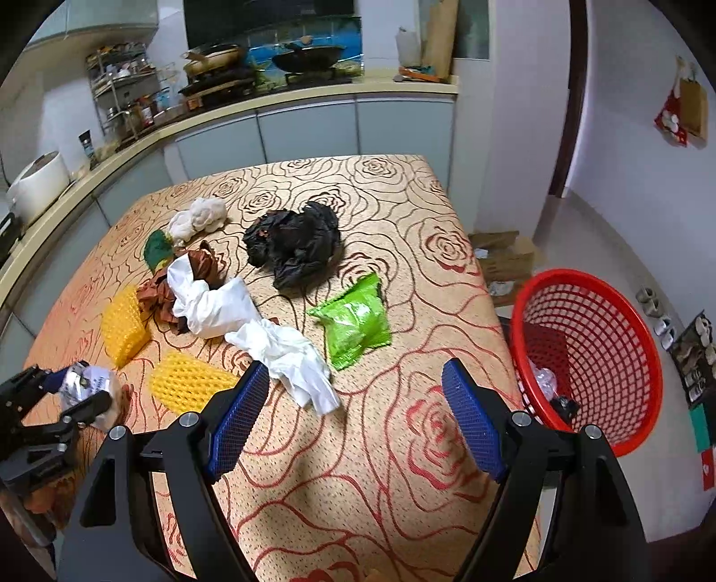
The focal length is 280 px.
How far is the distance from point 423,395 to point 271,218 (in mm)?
166

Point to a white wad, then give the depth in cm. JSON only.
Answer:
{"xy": [199, 217], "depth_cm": 29.6}

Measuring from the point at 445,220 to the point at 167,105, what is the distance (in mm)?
1523

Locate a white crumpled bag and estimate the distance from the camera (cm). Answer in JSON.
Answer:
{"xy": [296, 358], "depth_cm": 15.6}

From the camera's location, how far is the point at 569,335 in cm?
28.0

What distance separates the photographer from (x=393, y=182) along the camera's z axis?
376 mm

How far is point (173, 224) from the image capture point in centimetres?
30.3

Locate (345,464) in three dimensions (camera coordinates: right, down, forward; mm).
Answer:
(-6, 101, 141)

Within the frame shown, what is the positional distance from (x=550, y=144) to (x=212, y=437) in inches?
43.28

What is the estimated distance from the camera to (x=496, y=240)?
97.0cm

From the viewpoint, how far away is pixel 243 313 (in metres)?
0.200

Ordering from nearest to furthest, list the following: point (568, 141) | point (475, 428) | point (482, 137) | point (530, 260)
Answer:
point (475, 428), point (482, 137), point (530, 260), point (568, 141)

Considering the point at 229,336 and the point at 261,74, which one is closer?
the point at 229,336

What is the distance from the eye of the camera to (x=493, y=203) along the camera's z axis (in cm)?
87.5

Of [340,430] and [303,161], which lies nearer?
[340,430]

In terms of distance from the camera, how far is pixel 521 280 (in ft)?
3.106

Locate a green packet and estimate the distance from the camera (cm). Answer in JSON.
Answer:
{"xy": [356, 320], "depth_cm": 18.7}

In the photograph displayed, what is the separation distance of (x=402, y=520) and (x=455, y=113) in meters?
1.154

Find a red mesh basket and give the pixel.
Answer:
(591,349)

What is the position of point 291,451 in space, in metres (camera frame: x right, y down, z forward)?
(-0.039, 0.097, 0.147)

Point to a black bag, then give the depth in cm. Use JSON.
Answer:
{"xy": [296, 242], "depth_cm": 20.6}

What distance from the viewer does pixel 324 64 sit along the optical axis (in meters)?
0.861
